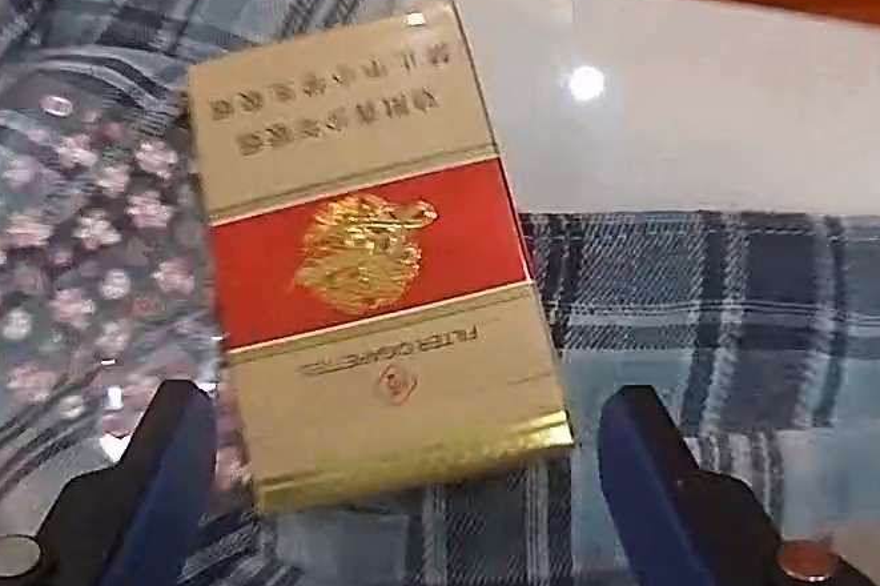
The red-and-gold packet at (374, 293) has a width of 5 cm.
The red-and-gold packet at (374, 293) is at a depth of 13 cm.
